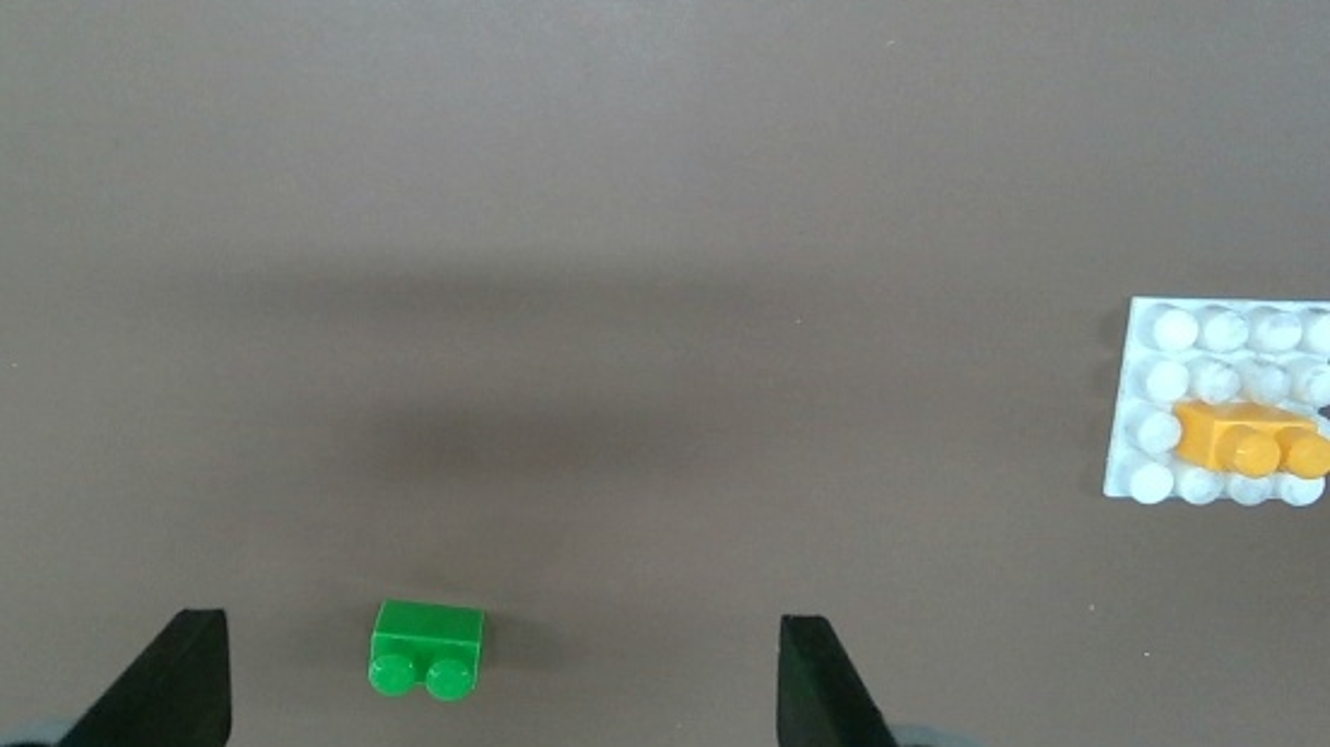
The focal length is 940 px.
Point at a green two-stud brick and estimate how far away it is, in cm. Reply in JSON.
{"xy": [422, 644], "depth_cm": 54.3}
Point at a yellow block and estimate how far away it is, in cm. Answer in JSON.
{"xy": [1246, 439], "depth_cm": 52.9}
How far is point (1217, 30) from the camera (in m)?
0.527
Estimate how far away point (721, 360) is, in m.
0.553
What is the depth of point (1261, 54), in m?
0.531
